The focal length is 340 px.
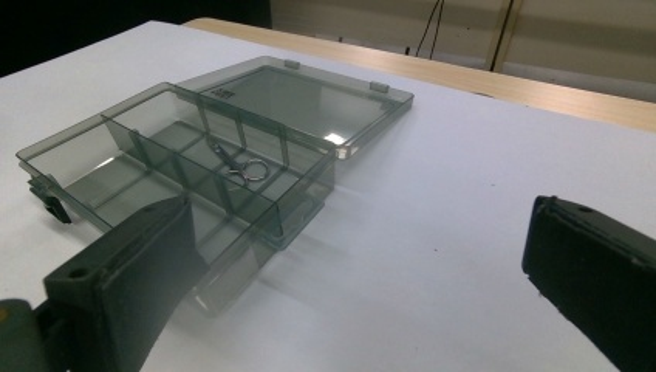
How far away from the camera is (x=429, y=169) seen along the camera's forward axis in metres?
0.268

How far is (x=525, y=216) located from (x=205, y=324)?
21.6 centimetres

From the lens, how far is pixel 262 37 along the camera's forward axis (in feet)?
1.788

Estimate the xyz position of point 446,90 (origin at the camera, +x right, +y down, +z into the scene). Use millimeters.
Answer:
(126, -100, 355)

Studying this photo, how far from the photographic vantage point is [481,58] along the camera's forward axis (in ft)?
4.440

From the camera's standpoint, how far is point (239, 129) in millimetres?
290

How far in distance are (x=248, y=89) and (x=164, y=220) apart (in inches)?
12.45

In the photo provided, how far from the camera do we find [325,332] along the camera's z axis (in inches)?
7.10

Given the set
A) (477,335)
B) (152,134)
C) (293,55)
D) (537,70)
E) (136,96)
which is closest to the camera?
(477,335)

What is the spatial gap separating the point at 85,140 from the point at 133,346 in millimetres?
273

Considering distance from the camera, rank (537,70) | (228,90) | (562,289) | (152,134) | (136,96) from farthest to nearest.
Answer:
1. (537,70)
2. (228,90)
3. (152,134)
4. (136,96)
5. (562,289)

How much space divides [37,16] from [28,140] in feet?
2.077

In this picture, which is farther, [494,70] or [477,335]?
[494,70]

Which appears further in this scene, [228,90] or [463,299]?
[228,90]

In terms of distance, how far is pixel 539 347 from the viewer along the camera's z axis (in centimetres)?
16.9

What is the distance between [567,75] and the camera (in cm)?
125.3

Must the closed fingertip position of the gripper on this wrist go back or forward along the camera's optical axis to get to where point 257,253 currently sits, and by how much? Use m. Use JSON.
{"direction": "forward", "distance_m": 0.081}

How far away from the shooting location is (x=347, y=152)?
0.896 feet

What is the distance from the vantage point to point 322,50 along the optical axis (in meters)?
0.497

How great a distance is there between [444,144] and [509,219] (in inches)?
3.44

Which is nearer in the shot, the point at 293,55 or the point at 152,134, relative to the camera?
the point at 152,134

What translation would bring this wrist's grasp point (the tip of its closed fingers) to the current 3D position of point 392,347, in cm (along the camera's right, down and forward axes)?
(2.5, 7.7, 6.0)

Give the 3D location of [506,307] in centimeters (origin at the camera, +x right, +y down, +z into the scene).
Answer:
(9.9, 6.7, 18.5)

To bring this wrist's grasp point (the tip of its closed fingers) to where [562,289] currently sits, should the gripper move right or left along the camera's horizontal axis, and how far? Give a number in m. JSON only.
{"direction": "right", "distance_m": 0.047}

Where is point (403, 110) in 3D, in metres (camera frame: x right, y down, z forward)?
(0.072, -0.071, 0.322)

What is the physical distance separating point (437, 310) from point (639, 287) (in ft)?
0.438

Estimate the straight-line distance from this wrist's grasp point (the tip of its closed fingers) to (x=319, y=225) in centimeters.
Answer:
12.3
